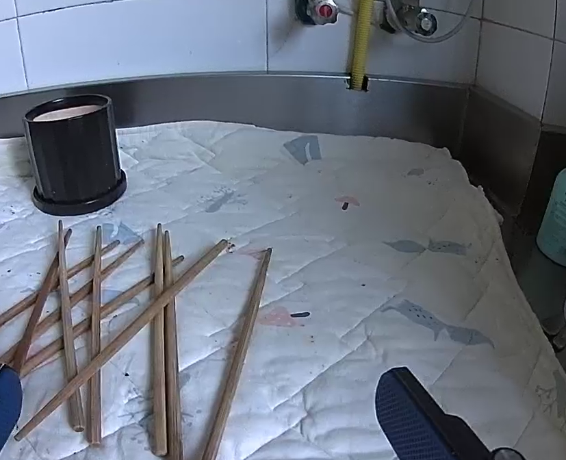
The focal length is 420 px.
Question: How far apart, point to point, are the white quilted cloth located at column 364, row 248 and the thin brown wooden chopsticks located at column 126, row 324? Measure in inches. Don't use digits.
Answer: nine inches

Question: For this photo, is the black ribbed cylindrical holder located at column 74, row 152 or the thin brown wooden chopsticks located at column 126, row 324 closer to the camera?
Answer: the thin brown wooden chopsticks

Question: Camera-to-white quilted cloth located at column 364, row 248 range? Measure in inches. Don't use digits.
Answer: sixteen inches

